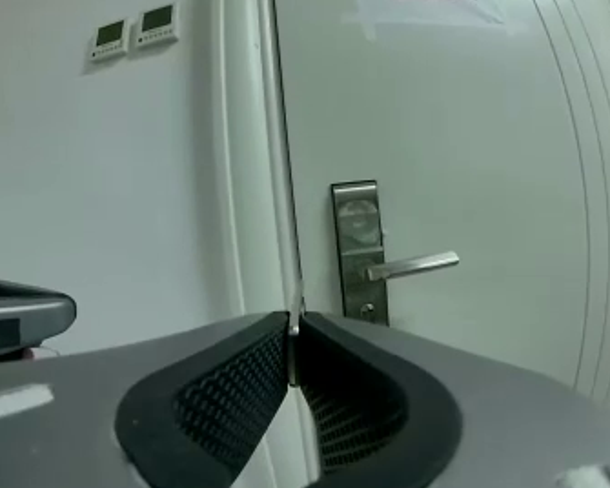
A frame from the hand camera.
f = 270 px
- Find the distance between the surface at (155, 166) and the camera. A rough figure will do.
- Roughly 40 cm
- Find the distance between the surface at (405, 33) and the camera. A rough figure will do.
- Roughly 35 cm
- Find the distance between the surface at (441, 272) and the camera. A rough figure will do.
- Roughly 40 cm
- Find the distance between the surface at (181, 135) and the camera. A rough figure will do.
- Roughly 39 cm
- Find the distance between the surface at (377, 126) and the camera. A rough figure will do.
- Roughly 37 cm
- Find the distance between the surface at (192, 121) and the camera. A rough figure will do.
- Roughly 38 cm
